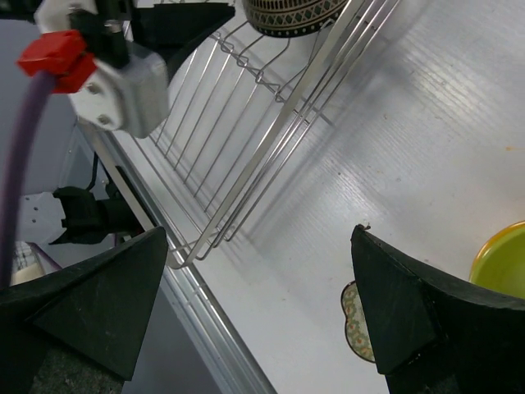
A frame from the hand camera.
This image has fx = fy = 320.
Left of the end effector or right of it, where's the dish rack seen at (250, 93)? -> Left, no doubt.
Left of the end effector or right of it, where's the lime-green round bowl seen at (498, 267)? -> Right, no doubt.
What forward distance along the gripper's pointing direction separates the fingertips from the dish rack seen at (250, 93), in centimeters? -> Something like 28.8 cm.
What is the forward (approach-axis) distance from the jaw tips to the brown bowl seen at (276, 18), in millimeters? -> It's 204 mm.
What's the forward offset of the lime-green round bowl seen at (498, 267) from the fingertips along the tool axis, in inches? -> 0.9 in in the pointing direction.
